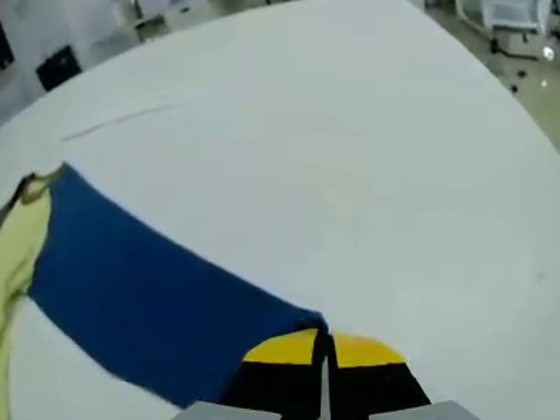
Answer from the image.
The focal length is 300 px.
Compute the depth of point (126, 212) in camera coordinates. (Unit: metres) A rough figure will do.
Approximately 0.26 metres.

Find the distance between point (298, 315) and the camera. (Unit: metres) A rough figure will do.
Approximately 0.16 metres.

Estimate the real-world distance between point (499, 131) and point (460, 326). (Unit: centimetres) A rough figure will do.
Approximately 19 centimetres.

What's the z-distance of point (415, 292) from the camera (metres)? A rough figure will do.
Approximately 0.15 metres.

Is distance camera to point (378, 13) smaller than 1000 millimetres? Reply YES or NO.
YES.

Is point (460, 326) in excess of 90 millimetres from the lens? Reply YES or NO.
YES.

